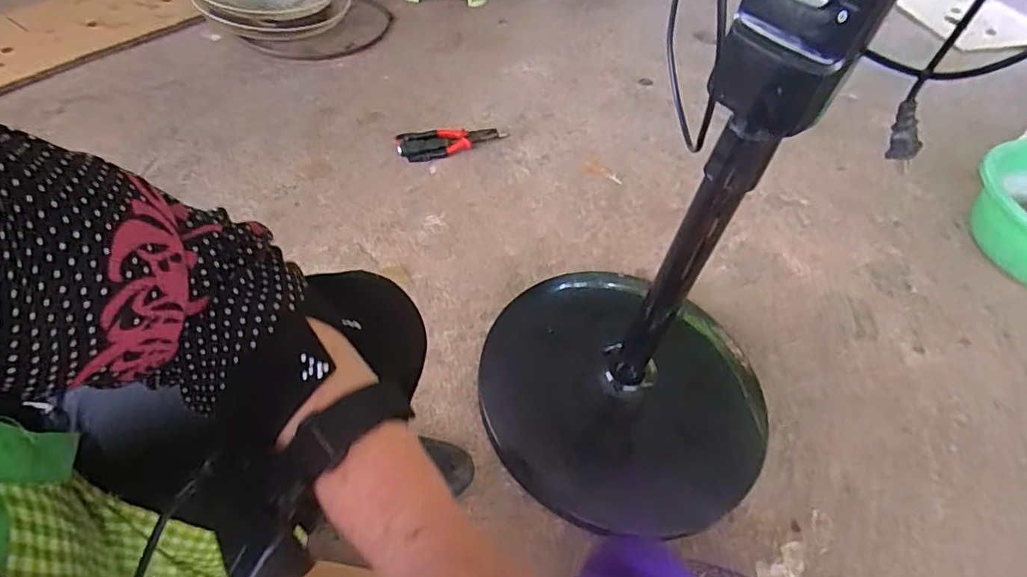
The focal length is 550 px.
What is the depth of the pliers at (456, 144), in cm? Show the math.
Edges: (396, 148), (505, 135)
Real span parallel to the image plane ≈ 24.8 cm
Apparent span = sqrt((505 - 396)^2 + (148 - 135)^2) = 110 px
Depth = focal length * real span / apparent span = 550 * 24.8 / 110 = 124.0 cm
